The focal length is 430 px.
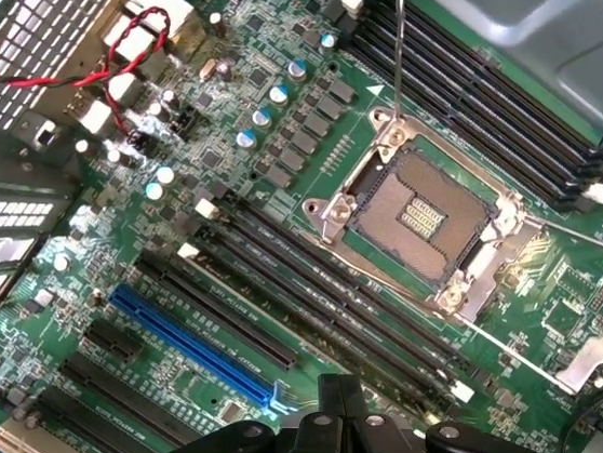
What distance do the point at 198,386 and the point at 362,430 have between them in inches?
5.19

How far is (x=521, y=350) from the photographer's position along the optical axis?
0.217 metres

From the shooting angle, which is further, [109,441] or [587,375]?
[109,441]

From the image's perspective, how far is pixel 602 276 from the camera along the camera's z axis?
0.217 metres

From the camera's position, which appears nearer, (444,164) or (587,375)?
(587,375)

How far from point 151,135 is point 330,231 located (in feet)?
0.313

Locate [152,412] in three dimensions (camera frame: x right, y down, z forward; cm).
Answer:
(-7.3, 9.1, 20.7)

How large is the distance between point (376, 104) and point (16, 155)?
164 mm

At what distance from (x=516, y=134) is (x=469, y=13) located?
0.064m

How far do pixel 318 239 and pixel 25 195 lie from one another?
127 millimetres

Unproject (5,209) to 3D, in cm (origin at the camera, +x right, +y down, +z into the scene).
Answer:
(-11.4, -0.7, 16.3)

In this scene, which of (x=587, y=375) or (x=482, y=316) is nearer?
(x=587, y=375)

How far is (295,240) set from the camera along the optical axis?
207mm

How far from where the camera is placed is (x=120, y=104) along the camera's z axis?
0.644 feet

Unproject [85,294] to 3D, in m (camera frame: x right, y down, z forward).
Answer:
(-0.106, 0.034, 0.209)

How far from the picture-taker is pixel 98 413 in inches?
8.25

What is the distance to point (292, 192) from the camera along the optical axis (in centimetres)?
21.1

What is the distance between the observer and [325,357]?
0.210 metres

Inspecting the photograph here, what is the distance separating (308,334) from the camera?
0.683ft

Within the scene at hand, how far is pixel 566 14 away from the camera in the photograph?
172 millimetres

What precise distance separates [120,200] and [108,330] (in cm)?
6.2
